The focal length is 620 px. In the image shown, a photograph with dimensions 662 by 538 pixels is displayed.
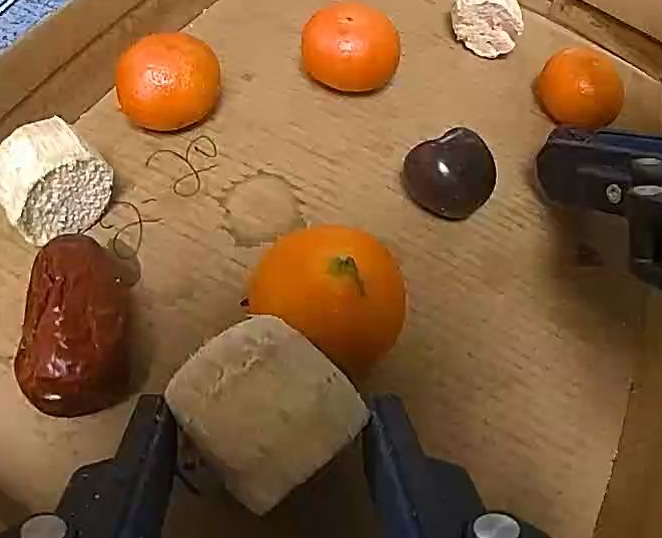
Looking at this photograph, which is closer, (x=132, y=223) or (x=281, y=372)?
(x=281, y=372)

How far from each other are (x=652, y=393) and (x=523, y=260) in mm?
56

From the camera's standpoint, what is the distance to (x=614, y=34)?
0.257 meters

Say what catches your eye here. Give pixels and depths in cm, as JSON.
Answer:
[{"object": "pale cane chunk", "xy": [263, 406], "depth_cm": 10.4}, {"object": "dark plum", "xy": [448, 172], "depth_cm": 16.9}, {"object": "shallow cardboard box", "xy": [33, 56], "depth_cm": 15.9}, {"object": "red date", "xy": [74, 327], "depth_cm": 12.0}]

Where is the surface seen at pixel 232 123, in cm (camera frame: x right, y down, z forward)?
(-3.1, -4.7, 19.2)

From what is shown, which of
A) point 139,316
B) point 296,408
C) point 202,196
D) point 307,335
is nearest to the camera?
point 296,408

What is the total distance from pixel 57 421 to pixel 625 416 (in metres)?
0.151

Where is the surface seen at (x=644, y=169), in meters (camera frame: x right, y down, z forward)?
(0.076, -0.023, 0.134)

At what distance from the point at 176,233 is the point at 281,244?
4.2cm

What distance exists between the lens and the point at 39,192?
138 mm

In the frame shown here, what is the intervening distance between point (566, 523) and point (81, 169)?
0.501ft

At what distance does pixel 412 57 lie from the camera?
0.228m

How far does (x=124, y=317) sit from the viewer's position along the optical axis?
0.428 ft

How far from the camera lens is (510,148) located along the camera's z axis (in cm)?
20.7

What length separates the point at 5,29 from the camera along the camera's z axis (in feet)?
0.674

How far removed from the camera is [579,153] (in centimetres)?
16.8

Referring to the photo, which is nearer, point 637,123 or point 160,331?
point 160,331

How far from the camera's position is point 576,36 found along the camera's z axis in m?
0.265
